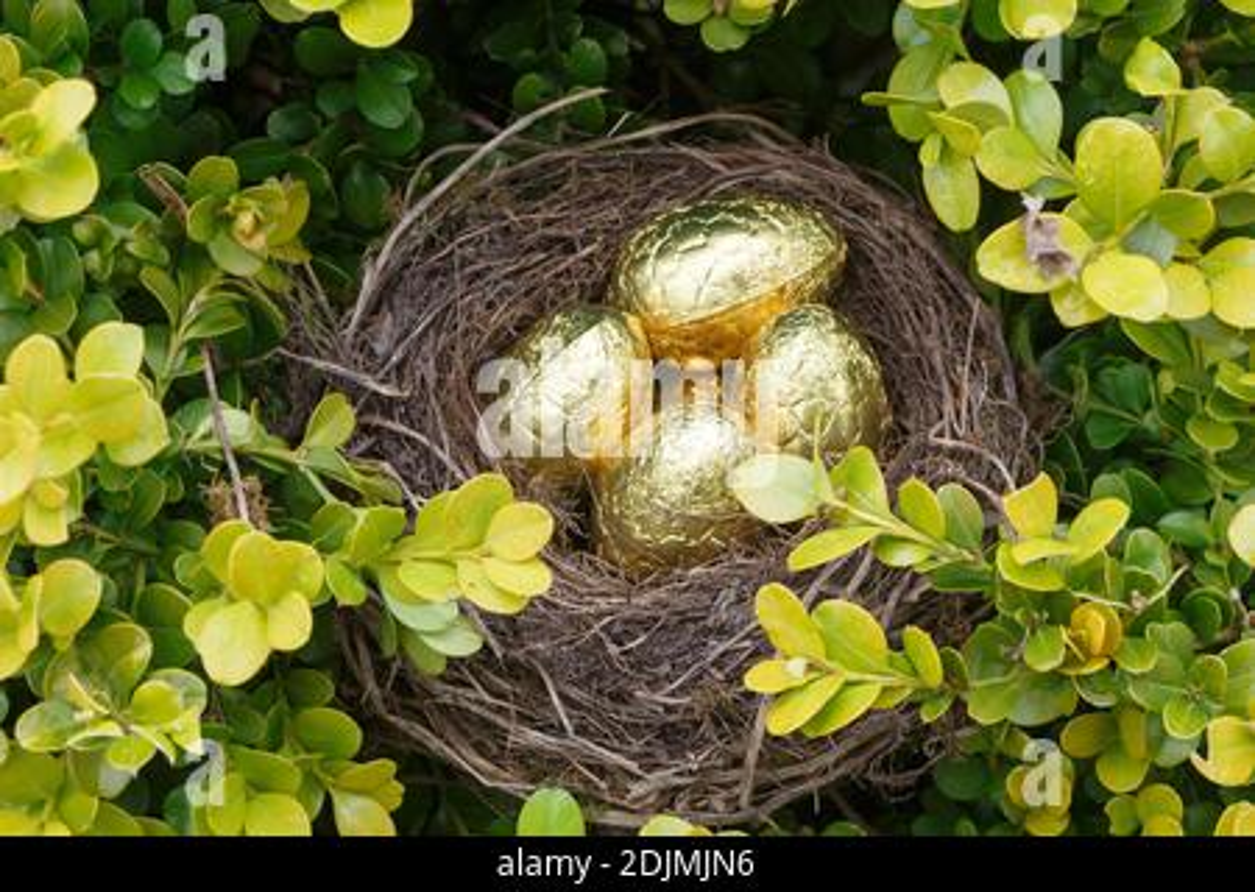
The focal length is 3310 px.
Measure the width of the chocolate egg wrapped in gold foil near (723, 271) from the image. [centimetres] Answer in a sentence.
To grasp the chocolate egg wrapped in gold foil near (723, 271), the gripper must open about 2.8 centimetres.
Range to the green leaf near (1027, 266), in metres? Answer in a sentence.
Along the camera's viewing axis, the green leaf near (1027, 266) is 0.516 metres out.
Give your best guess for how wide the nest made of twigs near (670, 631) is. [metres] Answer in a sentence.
The real-world width of the nest made of twigs near (670, 631) is close to 0.121 metres.
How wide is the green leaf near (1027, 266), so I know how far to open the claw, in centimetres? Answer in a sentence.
The green leaf near (1027, 266) is roughly 1.2 centimetres across.
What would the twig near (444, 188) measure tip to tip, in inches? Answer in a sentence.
Based on the photo, the length of the twig near (444, 188) is estimated at 2.5 inches.
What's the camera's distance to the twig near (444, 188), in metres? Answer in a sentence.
From the viewpoint of this photo, the twig near (444, 188) is 0.586 metres away.
